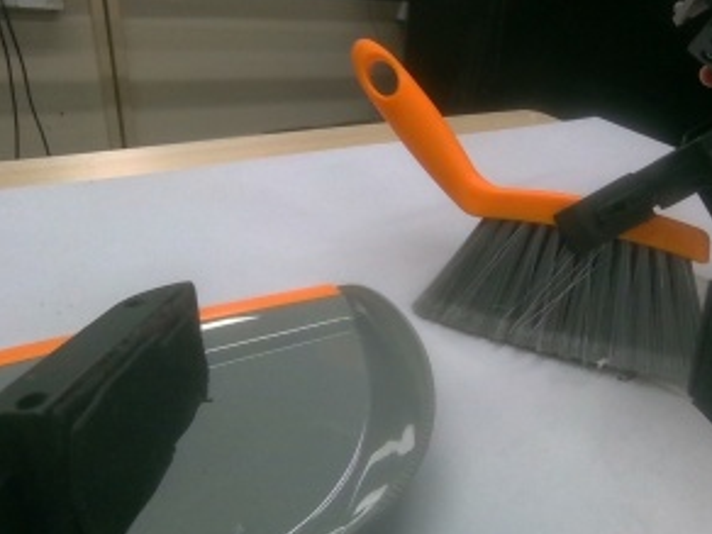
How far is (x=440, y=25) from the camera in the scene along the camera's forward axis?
148.8cm

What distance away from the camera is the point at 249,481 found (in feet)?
0.611

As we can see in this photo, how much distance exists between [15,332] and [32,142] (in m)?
1.249

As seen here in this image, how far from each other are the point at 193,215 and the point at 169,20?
121.6 cm

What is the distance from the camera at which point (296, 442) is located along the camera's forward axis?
202 mm

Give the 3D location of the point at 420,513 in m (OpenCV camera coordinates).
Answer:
(0.023, 0.086, 0.183)

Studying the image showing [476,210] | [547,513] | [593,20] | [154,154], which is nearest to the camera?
[547,513]

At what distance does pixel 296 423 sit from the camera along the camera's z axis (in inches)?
8.25

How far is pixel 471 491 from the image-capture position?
19.2 centimetres

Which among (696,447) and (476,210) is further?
(476,210)

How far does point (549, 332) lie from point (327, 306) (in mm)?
110

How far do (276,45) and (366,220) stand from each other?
1335 millimetres

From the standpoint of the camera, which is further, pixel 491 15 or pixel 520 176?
pixel 491 15

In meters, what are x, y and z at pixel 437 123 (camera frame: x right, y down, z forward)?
(0.042, -0.074, 0.271)

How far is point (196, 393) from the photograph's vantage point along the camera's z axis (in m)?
0.088

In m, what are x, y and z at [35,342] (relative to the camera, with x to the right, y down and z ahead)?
(-0.134, 0.032, 0.231)

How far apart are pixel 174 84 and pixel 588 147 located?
3.889 feet

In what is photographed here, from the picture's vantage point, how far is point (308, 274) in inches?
11.81

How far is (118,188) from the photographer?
14.21 inches

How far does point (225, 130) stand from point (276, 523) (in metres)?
1.525

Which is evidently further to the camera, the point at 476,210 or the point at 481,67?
the point at 481,67

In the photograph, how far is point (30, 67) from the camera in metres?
1.220

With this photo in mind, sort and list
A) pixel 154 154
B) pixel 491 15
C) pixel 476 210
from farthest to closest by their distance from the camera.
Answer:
pixel 491 15 > pixel 154 154 > pixel 476 210
